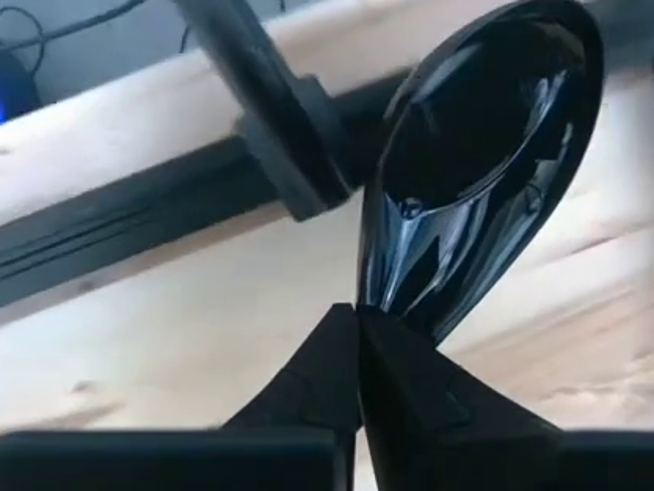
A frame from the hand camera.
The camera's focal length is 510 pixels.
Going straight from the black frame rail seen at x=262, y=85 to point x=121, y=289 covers 7.9 cm.
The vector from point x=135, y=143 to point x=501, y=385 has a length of 13.9 cm.
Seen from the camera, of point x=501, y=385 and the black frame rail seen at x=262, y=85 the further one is point x=501, y=385.
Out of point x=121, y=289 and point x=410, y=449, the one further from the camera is point x=121, y=289.
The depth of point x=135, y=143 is 14.6 cm.
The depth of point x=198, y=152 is 13.4 cm.
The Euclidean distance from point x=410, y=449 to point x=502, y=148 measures 6.6 cm.
